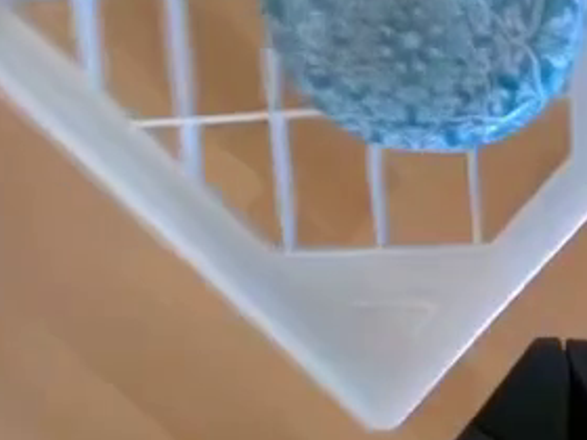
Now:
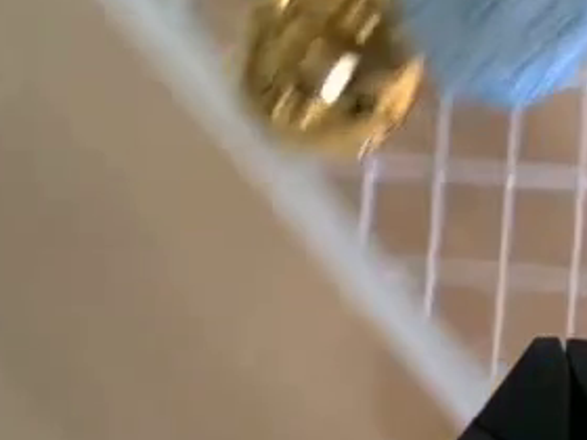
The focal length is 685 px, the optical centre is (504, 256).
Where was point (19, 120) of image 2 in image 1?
out of view
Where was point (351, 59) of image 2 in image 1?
out of view
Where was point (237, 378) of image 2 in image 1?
[129, 279]
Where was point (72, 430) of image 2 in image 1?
out of view
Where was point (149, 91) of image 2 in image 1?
out of view
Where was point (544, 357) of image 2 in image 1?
on the gripper
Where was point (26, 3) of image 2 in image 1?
out of view
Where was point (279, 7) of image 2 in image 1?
out of view
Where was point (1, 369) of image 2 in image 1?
out of view
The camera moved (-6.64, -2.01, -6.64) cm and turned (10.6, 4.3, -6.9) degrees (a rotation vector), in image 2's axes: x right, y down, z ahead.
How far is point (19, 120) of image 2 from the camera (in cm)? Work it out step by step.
In image 1: out of view, so can't triangulate
Depth: about 39.7 cm
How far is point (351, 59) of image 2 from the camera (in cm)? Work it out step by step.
In image 1: out of view, so can't triangulate
Depth: about 22.5 cm
